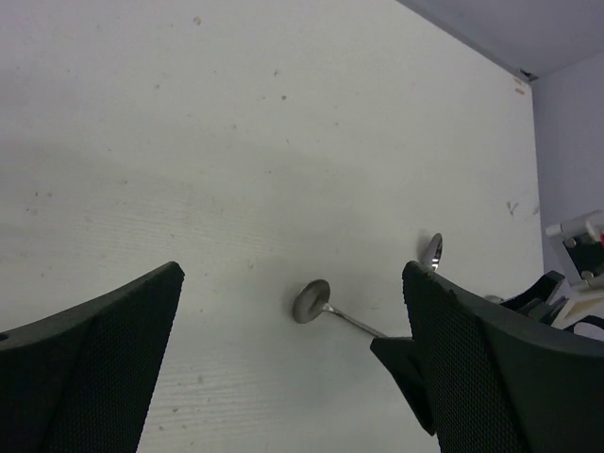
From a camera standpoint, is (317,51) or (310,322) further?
(317,51)

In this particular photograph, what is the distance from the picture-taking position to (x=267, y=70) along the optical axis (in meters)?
0.383

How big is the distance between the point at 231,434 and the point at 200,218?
190mm

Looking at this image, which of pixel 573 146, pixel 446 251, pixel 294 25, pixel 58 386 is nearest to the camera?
pixel 58 386

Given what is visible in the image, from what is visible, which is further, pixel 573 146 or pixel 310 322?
pixel 573 146

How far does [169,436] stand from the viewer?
0.953 feet

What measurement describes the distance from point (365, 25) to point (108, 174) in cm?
36.9

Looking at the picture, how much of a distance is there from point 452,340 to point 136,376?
0.311 ft

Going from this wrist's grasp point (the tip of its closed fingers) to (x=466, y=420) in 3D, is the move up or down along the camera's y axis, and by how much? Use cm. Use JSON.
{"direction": "down", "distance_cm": 2.5}

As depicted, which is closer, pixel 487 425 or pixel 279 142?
pixel 487 425

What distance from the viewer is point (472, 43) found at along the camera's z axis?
622 millimetres

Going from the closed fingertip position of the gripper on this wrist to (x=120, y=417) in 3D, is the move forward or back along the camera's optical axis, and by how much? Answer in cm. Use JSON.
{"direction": "back", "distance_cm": 4.6}

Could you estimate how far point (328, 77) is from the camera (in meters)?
0.427

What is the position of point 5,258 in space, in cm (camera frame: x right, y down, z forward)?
(-20.8, 2.0, 25.0)

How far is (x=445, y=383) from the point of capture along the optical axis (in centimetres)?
10.8

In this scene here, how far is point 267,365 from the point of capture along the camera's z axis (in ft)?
1.123

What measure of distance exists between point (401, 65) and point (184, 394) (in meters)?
0.472

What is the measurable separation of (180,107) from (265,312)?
0.668ft

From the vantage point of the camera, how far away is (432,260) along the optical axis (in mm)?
463

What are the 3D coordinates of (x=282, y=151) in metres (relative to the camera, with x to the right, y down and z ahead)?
(-0.026, -0.081, 0.381)

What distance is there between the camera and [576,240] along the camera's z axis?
7.83 inches

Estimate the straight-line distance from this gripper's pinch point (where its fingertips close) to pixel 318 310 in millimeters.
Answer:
231

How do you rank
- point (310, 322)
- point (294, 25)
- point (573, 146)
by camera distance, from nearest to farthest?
point (310, 322) → point (294, 25) → point (573, 146)

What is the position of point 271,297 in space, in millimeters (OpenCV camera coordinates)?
(-35, 65, 353)

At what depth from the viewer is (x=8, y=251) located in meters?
0.251

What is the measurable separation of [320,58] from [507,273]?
428 millimetres

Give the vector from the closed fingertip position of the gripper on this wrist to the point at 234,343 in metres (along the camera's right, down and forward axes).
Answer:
(-0.057, 0.077, 0.180)
